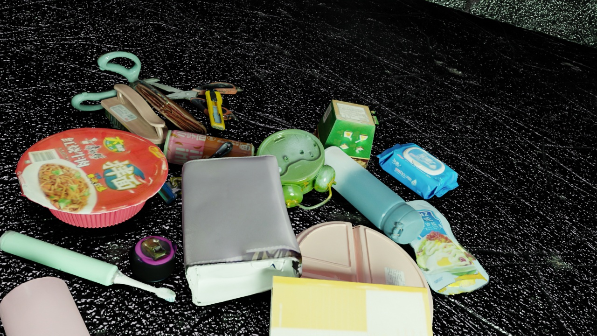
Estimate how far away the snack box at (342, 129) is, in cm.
85.4
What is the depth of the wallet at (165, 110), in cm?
78.6
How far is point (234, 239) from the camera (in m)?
0.538
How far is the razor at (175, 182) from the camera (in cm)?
69.0
